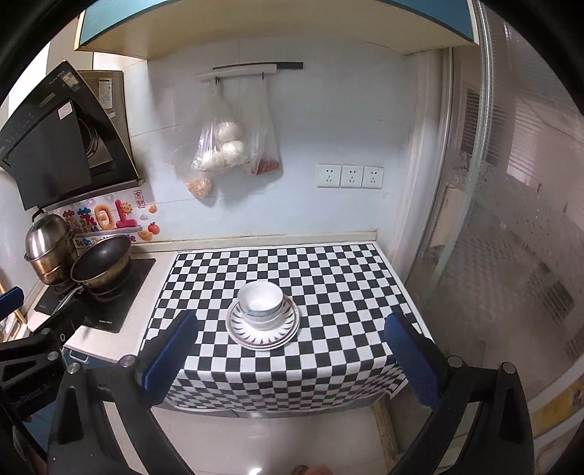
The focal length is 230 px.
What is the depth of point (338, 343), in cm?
63.8
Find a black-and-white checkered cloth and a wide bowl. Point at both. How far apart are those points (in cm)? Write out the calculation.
Black-and-white checkered cloth: at (343, 289), depth ~ 82.5 cm
Wide bowl: at (260, 297), depth ~ 62.5 cm
Gap across the image ~ 28.2 cm
Depth gap = 82.5 - 62.5 = 20.0 cm
Distance = sqrt(gap across the image**2 + depth gap**2) = sqrt(28.2**2 + 20.0**2) = 34.6 cm
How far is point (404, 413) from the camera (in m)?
0.805
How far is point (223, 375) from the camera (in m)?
0.551
